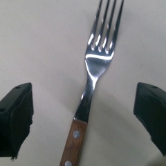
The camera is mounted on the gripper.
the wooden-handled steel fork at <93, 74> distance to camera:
5.7 in
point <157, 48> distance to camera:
5.5 in
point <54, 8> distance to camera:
6.0 in
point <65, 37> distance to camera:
5.9 in
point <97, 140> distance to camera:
5.5 in
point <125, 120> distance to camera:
5.4 in
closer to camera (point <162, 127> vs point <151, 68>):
point <162, 127>
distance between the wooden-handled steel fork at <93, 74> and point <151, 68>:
2.0 in
